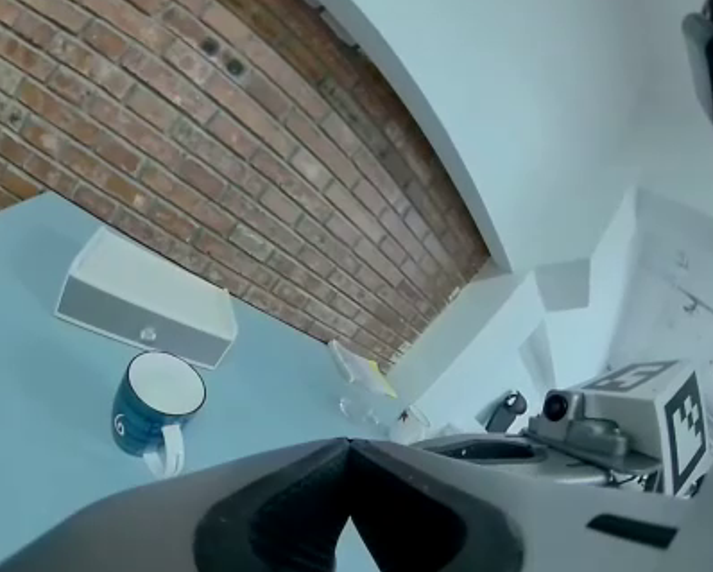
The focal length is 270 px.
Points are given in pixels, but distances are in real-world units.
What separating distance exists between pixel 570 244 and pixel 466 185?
0.506 m

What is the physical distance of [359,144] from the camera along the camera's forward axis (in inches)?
25.73

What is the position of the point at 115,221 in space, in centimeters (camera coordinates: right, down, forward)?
(-52.3, -15.4, 46.6)

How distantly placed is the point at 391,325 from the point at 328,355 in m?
0.293

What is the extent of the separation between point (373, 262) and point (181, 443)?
0.717 meters

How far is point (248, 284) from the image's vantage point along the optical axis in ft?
2.228

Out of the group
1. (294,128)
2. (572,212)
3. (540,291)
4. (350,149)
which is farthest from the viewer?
(540,291)

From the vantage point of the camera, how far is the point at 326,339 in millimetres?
885

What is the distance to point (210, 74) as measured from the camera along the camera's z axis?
0.441m

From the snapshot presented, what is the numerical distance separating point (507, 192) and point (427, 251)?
1.048 feet

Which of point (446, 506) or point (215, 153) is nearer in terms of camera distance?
point (446, 506)

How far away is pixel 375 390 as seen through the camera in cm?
80.6

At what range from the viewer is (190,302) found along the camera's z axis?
36.1cm

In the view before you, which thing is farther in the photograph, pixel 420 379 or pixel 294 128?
pixel 420 379

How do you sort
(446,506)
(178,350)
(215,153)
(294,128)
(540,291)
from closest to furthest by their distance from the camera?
(446,506), (178,350), (215,153), (294,128), (540,291)

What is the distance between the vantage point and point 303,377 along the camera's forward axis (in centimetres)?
58.1

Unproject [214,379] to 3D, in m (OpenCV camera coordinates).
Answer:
(-0.219, 0.142, 0.369)

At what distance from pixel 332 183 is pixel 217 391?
54.2 cm

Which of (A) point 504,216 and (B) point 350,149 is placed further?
(A) point 504,216

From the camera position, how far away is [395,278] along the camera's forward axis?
902mm

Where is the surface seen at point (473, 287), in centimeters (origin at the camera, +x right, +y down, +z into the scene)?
(47.8, 0.3, 106.4)

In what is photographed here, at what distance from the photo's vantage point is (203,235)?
0.576 metres

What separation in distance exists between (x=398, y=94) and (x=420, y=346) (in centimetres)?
87.9
